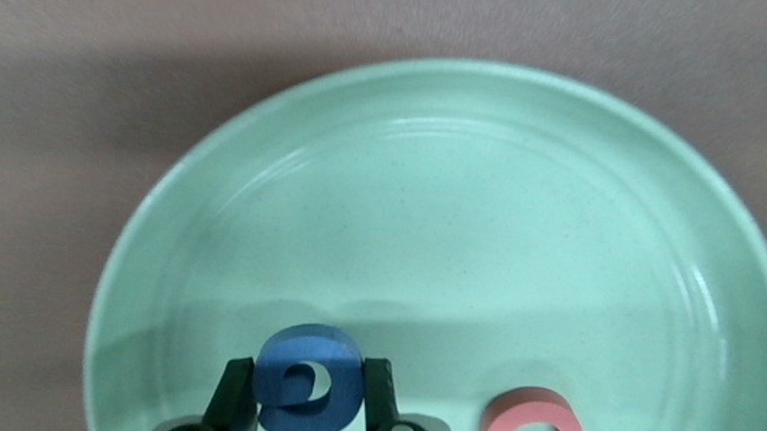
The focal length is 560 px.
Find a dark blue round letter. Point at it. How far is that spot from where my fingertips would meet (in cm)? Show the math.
Where the fingertips would meet: pixel (308, 389), depth ≈ 16.4 cm
Dark blue round letter: pixel (307, 383), depth ≈ 14.9 cm
Ahead = object depth − fingertip depth = 14.9 − 16.4 = -1.5 cm
Right of the fingertips ≈ 0.1 cm
Down from the fingertips ≈ -0.7 cm
Distance = √(ahead² + right² + down²) = √((-1.5)² + 0.1² + (-0.7)²) = 1.7 cm
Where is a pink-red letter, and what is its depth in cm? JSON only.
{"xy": [536, 415], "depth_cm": 17.6}
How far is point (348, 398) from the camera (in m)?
0.147
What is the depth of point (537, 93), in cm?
14.2
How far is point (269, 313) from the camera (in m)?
0.177
